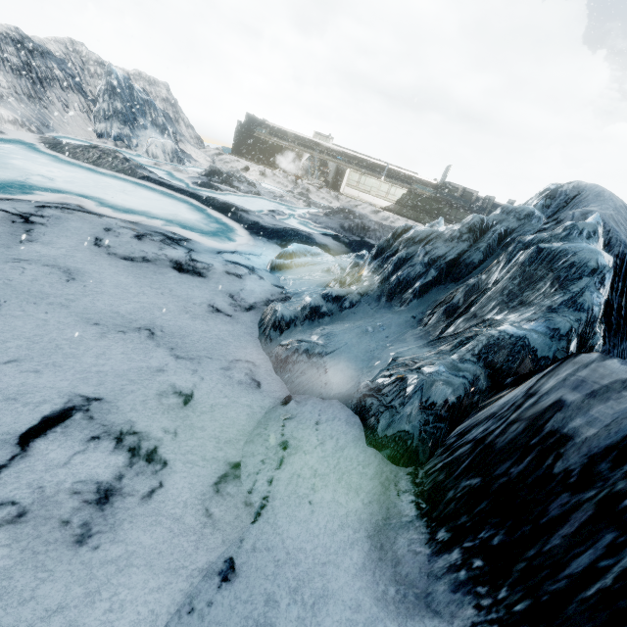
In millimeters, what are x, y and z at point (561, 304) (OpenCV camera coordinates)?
(3022, -113, 3814)

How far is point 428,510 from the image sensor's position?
11.3 ft

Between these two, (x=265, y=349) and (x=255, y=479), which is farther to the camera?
(x=265, y=349)

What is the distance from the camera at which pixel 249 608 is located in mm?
2793

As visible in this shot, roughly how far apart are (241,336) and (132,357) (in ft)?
7.27

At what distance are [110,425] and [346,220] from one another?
2062 centimetres

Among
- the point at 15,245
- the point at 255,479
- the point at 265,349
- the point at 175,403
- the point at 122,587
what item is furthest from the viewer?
the point at 15,245

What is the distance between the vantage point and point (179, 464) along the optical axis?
3.85 meters

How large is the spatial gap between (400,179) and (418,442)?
42.8 metres

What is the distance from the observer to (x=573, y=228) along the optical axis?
4531 millimetres

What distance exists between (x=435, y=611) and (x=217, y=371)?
430 centimetres

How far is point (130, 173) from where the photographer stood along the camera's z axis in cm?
1698

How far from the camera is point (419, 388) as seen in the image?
3.97 m

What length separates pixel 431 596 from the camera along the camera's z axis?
290 centimetres

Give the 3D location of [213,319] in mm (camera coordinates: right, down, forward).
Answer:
(-2282, 145, 7125)

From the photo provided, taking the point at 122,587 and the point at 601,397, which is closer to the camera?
the point at 601,397

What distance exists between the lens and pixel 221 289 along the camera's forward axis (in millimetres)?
8289

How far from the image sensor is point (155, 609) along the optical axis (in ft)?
8.90

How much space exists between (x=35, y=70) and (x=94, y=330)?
2762 centimetres

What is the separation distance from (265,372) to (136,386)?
220 centimetres

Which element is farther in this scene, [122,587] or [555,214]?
[555,214]

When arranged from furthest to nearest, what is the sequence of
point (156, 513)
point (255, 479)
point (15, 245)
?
point (15, 245)
point (255, 479)
point (156, 513)

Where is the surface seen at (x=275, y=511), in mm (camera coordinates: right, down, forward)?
(-437, 2296, 3629)
